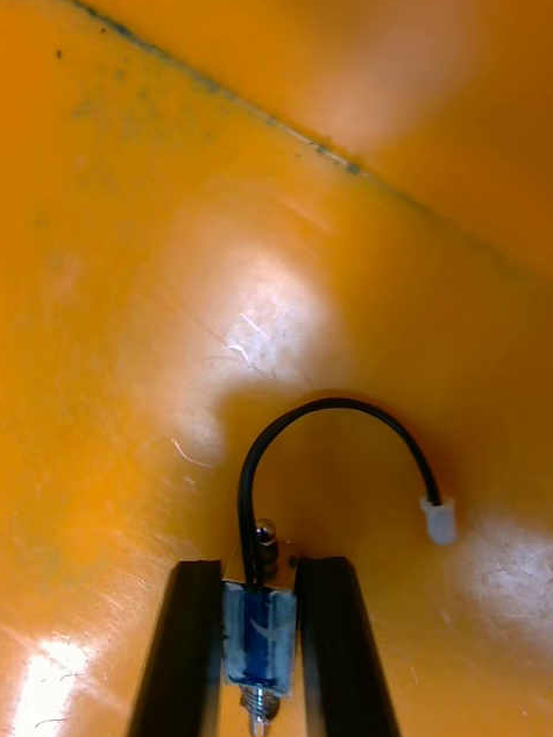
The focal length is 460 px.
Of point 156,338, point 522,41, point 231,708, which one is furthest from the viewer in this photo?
point 231,708

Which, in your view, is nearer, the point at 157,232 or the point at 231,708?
the point at 157,232

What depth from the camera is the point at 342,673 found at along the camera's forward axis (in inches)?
2.84

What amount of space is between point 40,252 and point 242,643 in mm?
92

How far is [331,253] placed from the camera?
84 mm

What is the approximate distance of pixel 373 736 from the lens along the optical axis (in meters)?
0.06

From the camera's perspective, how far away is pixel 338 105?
7.7 cm

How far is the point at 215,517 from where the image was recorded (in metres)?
0.10

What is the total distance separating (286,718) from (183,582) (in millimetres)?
58

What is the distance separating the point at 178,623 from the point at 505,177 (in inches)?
3.75

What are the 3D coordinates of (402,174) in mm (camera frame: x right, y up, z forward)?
(22, 33, 78)

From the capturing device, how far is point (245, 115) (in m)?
0.08

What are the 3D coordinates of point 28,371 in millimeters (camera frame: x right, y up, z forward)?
(-57, -1, 103)

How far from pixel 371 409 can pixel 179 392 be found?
40mm

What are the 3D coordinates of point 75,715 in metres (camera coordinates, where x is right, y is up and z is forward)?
(-0.059, -0.102, 0.134)

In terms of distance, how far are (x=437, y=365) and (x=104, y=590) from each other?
0.328ft

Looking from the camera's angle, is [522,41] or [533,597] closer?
[522,41]

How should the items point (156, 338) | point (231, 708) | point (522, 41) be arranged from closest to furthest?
point (522, 41) → point (156, 338) → point (231, 708)

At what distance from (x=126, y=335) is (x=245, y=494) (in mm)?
43

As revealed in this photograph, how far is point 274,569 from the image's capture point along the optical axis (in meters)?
0.10

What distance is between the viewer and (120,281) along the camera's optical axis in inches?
3.65

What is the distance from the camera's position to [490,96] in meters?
0.07
